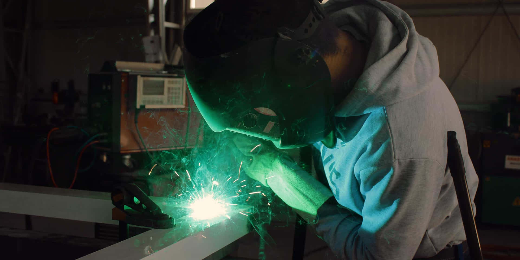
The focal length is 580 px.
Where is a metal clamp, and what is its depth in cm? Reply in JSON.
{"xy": [137, 208], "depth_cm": 150.1}
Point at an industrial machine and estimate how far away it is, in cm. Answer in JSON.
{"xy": [141, 120], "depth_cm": 288.1}
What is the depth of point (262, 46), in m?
1.35
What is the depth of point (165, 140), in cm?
290.5
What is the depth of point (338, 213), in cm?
156.7
